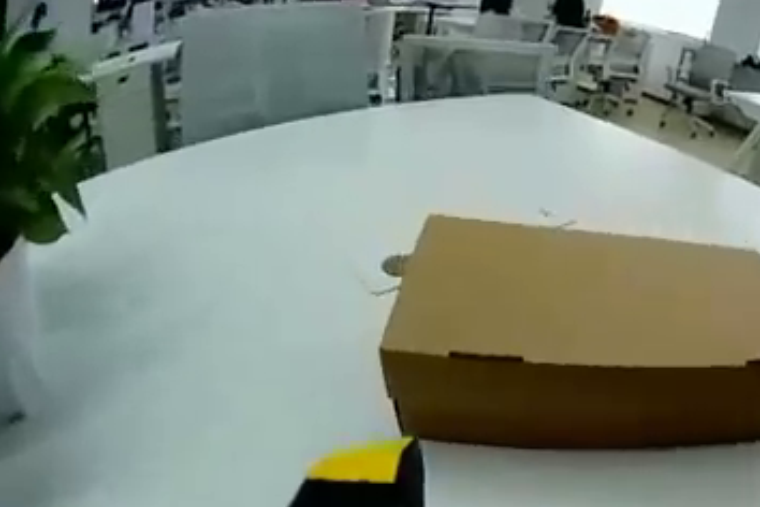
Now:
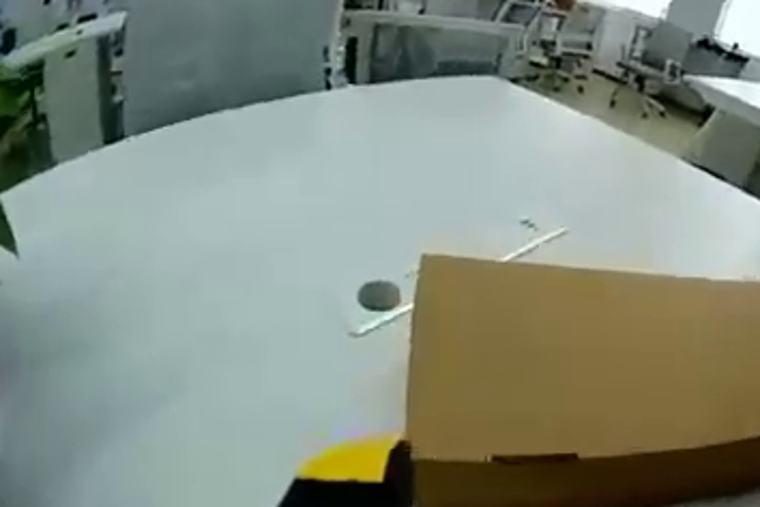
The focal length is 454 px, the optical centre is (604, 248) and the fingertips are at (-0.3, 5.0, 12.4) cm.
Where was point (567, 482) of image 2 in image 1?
[538, 399]
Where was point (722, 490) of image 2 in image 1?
[703, 437]
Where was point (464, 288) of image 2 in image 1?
[462, 241]
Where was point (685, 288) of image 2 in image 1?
[670, 250]
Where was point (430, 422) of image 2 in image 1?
[408, 333]
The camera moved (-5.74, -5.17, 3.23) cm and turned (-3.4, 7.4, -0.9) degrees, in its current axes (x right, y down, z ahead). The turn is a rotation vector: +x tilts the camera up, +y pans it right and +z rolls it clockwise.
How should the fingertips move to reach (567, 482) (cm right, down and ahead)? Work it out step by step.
Match in image 1: (538, 399)
Lens distortion: too large to triangulate
Estimated depth ≈ 21.5 cm
Right of the camera ≈ -1.9 cm
Down from the camera ≈ 12.3 cm
From the fingertips = (right, down, depth) - fingertips = (-1.9, 12.3, 21.5) - (-0.3, 5.0, 12.4) = (-1.6, 7.3, 9.1) cm
Is that point where the fingertips would close? no
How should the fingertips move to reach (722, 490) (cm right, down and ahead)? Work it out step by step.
Match in image 1: (703, 437)
Lens distortion: too large to triangulate
Estimated depth ≈ 28.9 cm
Right of the camera ≈ 8.6 cm
Down from the camera ≈ 17.7 cm
From the fingertips = (right, down, depth) - fingertips = (8.6, 17.7, 28.9) - (-0.3, 5.0, 12.4) = (8.9, 12.7, 16.5) cm
Is that point where the fingertips would close? no
